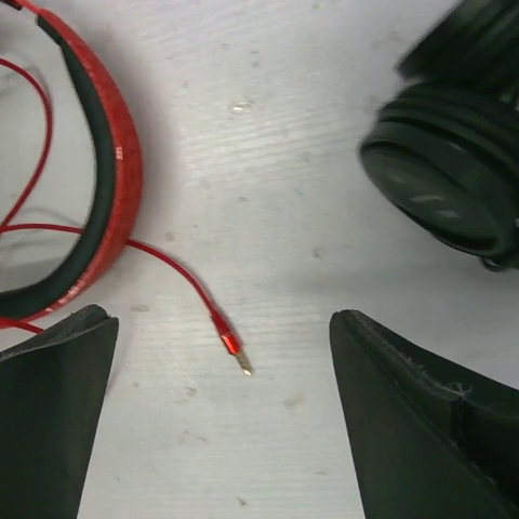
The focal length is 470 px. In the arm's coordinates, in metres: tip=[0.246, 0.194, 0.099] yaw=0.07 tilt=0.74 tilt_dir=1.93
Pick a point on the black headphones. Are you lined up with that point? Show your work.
Black headphones: at (461, 161)
Spot straight below the gripper: (270, 263)
Gap right in the picture ≈ 0.073 m
Gap up in the picture ≈ 0.049 m
Picture right, in the arm's axes = (cos(yaw), sin(yaw)) = (cos(0.07), sin(0.07)) = (0.998, 0.070)
Picture up, in the arm's axes = (-sin(yaw), cos(yaw)) = (-0.070, 0.998)
Move = gap right · picture right + gap up · picture up = 0.073 · (0.998, 0.070) + 0.049 · (-0.070, 0.998) = (0.069, 0.054) m
New position = tip + move = (0.246, 0.194) + (0.069, 0.054) = (0.315, 0.248) m
Length of the move = √(0.069² + 0.054²) = 0.088 m
Lined up (within 0.02 m)? 0.088 ≥ 0.02, so no
